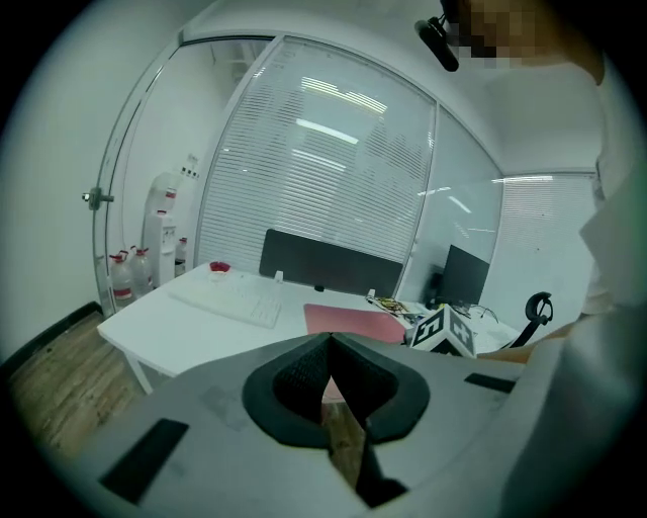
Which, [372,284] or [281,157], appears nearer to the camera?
[281,157]

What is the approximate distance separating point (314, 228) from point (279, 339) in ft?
1.783

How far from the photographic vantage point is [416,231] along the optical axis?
34.92 inches

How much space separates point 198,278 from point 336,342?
25.22 inches

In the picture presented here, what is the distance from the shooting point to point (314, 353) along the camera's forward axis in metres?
0.085

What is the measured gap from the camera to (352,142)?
0.701 meters

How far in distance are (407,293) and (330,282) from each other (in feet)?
1.914

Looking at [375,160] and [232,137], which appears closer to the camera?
[232,137]

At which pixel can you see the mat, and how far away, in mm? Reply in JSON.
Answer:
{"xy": [354, 323], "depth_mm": 552}

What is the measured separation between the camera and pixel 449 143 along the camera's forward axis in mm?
810

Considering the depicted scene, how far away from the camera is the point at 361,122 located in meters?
0.682

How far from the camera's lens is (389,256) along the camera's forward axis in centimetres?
88.6

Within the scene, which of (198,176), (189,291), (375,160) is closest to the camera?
(189,291)

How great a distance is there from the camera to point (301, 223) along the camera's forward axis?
2.435 feet

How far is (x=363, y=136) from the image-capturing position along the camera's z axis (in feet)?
2.306

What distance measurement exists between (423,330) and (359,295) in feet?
2.265

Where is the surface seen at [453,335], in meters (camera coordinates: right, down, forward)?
(0.138, 0.083, 0.127)

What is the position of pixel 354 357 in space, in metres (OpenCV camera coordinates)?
(0.017, 0.059, 0.081)
